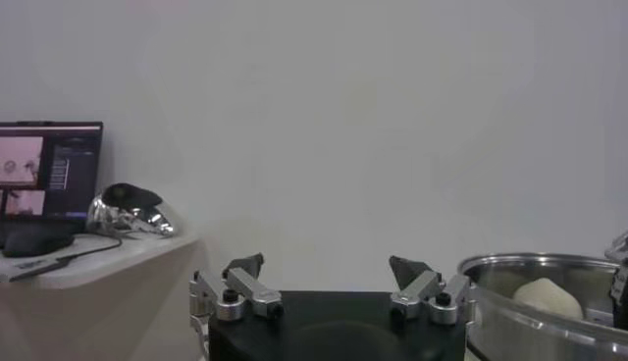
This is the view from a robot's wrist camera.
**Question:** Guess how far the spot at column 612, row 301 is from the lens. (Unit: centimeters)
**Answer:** 41.5 centimeters

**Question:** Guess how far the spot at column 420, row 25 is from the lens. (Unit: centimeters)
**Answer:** 68.3 centimeters

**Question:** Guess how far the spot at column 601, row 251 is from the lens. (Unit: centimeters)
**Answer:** 63.9 centimeters

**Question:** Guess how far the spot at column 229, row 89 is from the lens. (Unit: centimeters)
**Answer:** 74.7 centimeters

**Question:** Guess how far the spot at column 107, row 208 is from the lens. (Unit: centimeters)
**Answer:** 69.9 centimeters

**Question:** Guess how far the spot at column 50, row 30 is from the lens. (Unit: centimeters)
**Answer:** 82.1 centimeters

